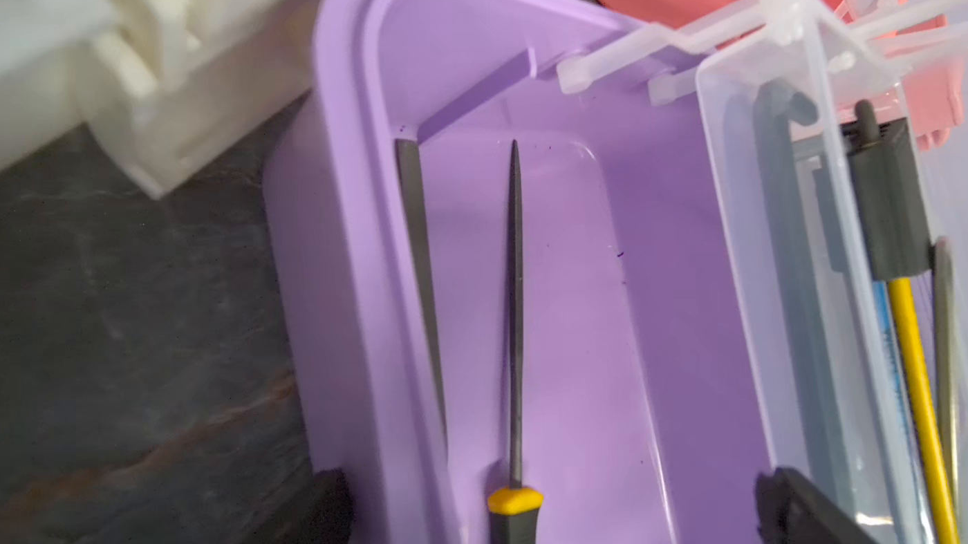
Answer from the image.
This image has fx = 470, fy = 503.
<question>tool tip to the purple toolbox at (567,269), distance please
Measure in cm.</question>
<answer>9.7</answer>
